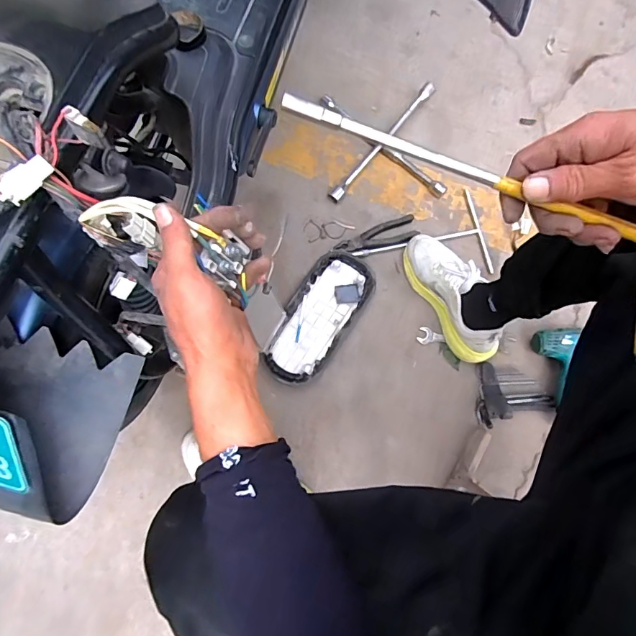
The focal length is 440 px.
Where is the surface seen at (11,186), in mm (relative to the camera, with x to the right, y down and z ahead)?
(-206, -88, 293)

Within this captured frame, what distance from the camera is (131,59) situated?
1.271 ft

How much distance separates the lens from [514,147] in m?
0.979

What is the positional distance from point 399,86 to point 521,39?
337 millimetres

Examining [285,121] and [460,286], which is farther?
[285,121]

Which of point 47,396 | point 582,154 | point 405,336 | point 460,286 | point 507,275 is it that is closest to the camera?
point 582,154

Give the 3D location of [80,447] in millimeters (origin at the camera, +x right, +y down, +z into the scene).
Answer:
(-253, 138, 464)

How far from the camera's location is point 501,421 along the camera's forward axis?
0.824 meters

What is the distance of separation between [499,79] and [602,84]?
0.802 ft

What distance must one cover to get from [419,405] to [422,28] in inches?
34.05

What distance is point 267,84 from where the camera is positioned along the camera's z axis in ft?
2.089

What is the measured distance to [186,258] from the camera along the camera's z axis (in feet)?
0.977

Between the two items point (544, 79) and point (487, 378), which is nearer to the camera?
point (487, 378)

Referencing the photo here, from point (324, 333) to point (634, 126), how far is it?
62.8cm

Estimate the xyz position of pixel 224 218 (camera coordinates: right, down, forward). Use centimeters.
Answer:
(-7.0, -7.4, 32.4)

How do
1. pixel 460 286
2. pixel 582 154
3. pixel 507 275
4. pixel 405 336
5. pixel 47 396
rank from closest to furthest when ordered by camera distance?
pixel 582 154 < pixel 47 396 < pixel 507 275 < pixel 460 286 < pixel 405 336

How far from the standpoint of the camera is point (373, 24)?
101.9 centimetres

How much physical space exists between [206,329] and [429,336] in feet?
2.134

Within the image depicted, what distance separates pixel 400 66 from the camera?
100.9cm

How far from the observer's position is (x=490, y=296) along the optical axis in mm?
729

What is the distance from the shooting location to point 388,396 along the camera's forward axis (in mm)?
838

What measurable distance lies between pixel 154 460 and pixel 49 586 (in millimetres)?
271

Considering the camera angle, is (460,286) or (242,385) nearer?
(242,385)
